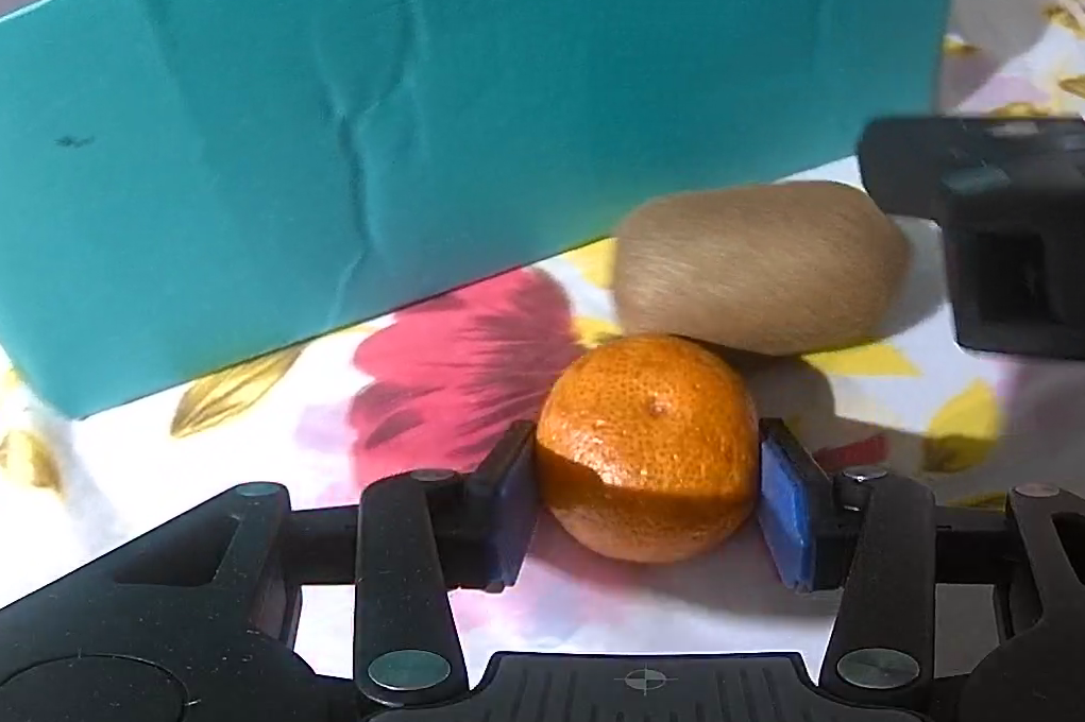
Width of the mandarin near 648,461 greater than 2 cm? Yes.
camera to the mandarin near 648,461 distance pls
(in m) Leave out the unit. 0.123
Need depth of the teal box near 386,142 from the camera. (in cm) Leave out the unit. 16.6
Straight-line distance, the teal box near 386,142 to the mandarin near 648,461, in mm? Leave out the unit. 91
